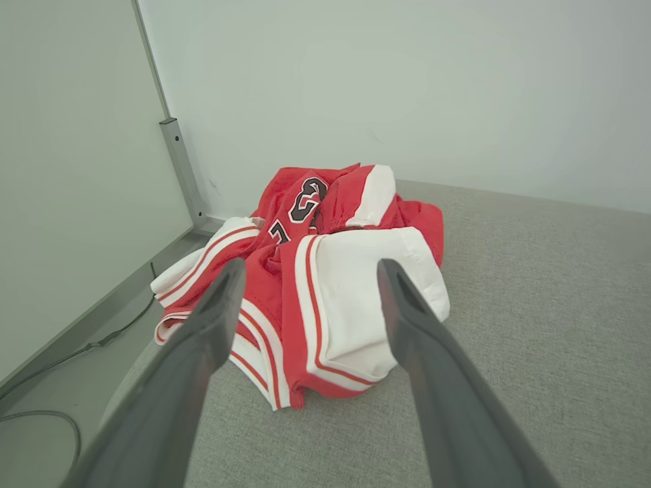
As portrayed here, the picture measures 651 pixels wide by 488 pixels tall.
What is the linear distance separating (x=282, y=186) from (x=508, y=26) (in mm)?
430

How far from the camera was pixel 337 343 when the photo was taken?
0.21 meters

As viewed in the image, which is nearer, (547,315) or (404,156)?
(547,315)

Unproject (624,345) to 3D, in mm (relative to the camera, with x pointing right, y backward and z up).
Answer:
(224, -252, -76)

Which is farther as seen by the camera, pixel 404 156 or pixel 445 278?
pixel 404 156

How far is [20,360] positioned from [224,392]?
0.60 meters

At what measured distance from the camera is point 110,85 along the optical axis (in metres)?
0.65

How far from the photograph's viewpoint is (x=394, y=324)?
0.09 metres

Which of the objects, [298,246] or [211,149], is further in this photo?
[211,149]

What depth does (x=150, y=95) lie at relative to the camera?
0.74 m

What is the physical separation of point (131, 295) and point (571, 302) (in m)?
0.91

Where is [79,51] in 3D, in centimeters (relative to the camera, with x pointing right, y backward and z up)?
(-46.9, -57.6, 36.9)

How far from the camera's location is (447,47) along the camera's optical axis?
53.2 centimetres

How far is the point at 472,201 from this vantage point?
44.0 cm

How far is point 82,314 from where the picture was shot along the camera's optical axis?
0.67m

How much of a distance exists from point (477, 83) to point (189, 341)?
0.62 m

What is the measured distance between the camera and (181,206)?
0.90m

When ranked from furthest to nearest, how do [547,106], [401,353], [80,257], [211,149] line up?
[211,149] → [80,257] → [547,106] → [401,353]

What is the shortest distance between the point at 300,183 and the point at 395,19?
0.38m

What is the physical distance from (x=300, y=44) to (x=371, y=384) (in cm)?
61.7

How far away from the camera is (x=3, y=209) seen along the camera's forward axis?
20.32 inches

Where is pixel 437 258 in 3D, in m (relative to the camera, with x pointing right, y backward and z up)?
(0.096, -0.290, -0.012)

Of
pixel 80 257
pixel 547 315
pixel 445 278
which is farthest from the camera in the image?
pixel 80 257
